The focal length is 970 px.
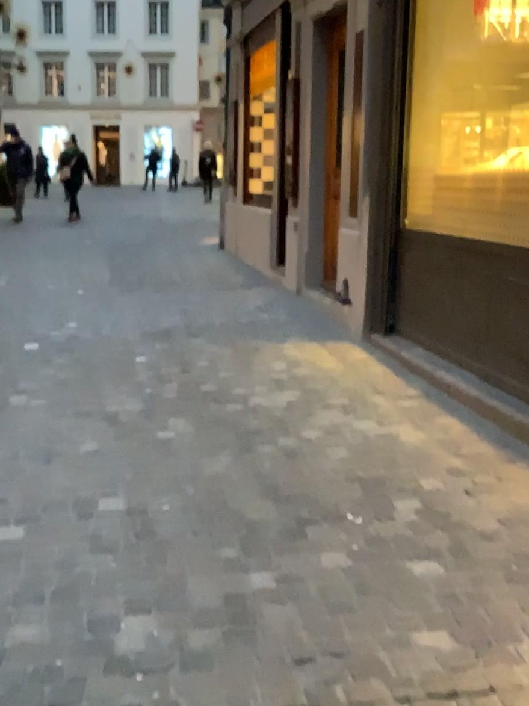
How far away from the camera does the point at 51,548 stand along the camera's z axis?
311cm

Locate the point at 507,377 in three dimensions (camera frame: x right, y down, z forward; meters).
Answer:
(1.15, 0.11, 4.67)

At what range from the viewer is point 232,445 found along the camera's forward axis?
4.23 metres

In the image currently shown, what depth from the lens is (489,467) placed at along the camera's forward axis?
394 cm

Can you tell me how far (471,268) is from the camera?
5.03 metres

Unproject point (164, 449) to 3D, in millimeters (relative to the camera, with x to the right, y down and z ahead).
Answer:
(-430, 412, 4148)

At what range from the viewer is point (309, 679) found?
7.73ft

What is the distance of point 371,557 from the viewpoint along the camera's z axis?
3.06 m

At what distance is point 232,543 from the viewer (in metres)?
3.17

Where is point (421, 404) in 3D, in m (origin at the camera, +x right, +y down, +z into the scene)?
(0.79, 0.26, 4.95)

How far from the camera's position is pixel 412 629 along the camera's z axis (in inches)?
102

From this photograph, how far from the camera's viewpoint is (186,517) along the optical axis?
3395 mm
